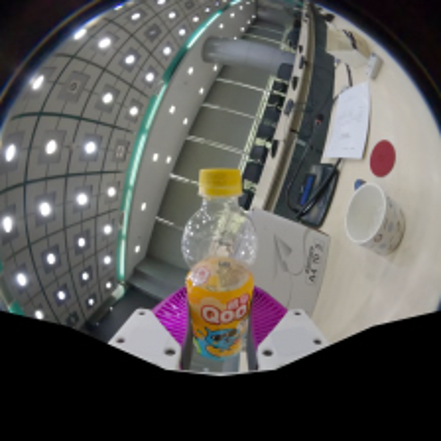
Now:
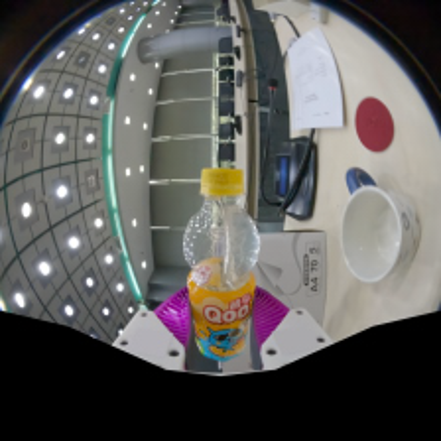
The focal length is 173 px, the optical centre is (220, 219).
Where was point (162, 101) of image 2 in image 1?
[208, 104]
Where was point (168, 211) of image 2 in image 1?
[178, 208]
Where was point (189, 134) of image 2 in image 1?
[223, 145]
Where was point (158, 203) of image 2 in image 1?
[171, 198]
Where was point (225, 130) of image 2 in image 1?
[257, 152]
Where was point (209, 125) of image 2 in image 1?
[244, 142]
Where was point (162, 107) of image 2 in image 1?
[206, 109]
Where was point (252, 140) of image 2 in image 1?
[282, 166]
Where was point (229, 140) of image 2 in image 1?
[258, 162]
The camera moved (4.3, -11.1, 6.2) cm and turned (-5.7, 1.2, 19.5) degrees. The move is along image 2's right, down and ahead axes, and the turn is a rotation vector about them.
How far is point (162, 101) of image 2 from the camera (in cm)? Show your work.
Match in image 1: (208, 104)
Lens distortion: too large to triangulate
Depth ≈ 433.3 cm
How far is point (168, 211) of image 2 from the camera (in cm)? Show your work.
Match in image 1: (178, 208)
Lens distortion: small
Corrected for the turn = (178, 208) rotated by (5.7, -1.2, -19.5) degrees = (170, 206)
Disparity in y = 206 - 211 = -5 px, too small to triangulate
Depth ≈ 495.6 cm
